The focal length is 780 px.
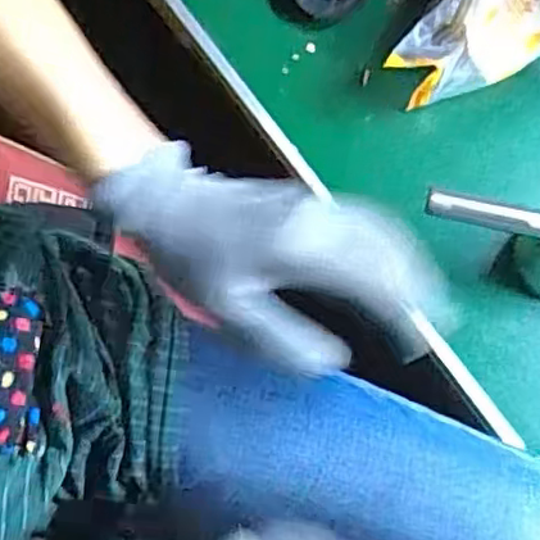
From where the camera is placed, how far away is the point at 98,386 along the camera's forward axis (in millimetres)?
446

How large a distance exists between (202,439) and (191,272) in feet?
0.36

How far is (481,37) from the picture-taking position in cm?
55.7

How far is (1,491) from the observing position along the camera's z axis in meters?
0.41

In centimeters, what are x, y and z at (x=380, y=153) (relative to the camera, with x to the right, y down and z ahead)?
(8.7, -8.9, 61.2)

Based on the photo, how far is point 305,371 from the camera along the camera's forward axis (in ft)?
1.51

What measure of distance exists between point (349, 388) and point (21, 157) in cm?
34.0

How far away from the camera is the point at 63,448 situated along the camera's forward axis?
1.418ft

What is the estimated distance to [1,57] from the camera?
383 millimetres

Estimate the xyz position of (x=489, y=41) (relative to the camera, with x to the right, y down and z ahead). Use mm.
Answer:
(156, -160, 560)

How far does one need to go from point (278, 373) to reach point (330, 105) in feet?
0.79

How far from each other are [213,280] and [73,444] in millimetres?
141

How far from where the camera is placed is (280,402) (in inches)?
17.64

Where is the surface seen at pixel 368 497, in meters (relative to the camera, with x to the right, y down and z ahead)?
(0.054, 0.125, 0.418)

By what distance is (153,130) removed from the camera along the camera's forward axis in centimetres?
42.4

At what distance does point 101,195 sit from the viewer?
39.7 cm
